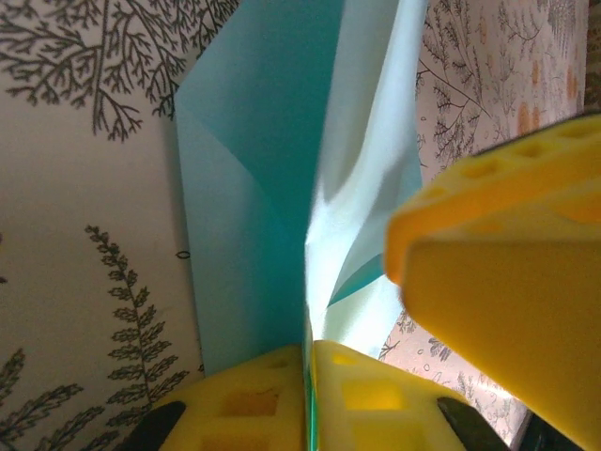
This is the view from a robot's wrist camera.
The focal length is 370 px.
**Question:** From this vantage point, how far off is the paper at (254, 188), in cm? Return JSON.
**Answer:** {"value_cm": 8.6}

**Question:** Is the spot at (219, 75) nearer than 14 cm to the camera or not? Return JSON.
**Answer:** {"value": true}

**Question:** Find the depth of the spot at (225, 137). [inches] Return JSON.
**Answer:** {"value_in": 3.1}

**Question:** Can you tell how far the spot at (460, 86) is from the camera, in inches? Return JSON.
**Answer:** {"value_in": 7.0}

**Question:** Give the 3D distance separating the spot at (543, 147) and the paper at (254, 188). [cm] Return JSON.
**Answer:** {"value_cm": 6.7}

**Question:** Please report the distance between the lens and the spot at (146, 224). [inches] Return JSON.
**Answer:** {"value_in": 2.7}

